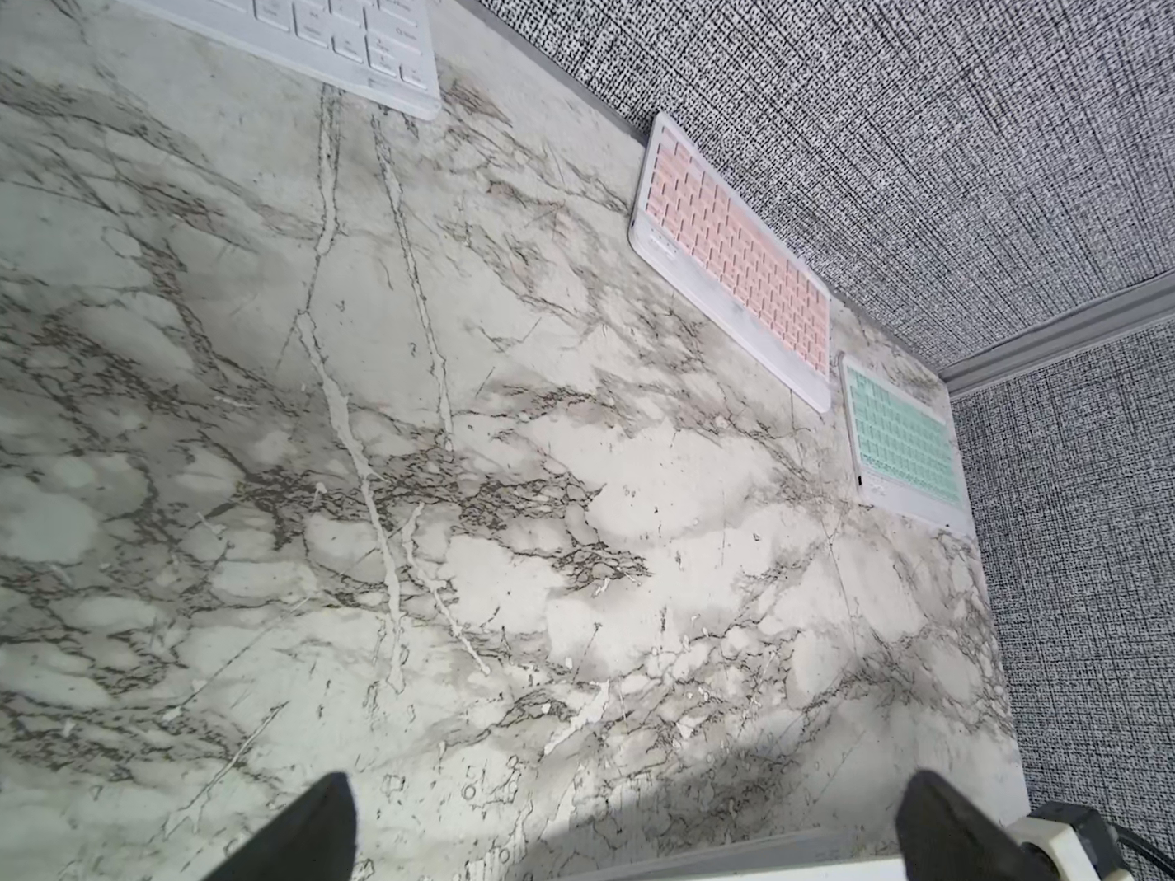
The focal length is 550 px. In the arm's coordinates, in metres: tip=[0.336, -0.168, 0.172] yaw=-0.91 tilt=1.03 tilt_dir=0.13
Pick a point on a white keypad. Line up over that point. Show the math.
White keypad: at (343, 32)
Going straight down, the gripper lands at: (347, 751)
Gap right in the picture ≈ -0.056 m
Gap up in the picture ≈ 0.317 m
Picture right, in the arm's axes = (cos(yaw), sin(yaw)) = (cos(-0.91), sin(-0.91)) = (0.614, -0.790)
Picture up, in the arm's axes = (-sin(yaw), cos(yaw)) = (0.790, 0.614)
Move = gap right * picture right + gap up * picture up = -0.056 * (0.614, -0.790) + 0.317 * (0.790, 0.614) = (0.216, 0.239) m
Target = tip + move = (0.336, -0.168) + (0.216, 0.239) = (0.552, 0.071) m
Length of the move = sqrt(0.216^2 + 0.239^2) = 0.322 m
Lined up to begin with (within 0.02 m)? 0.322 >= 0.02, so no
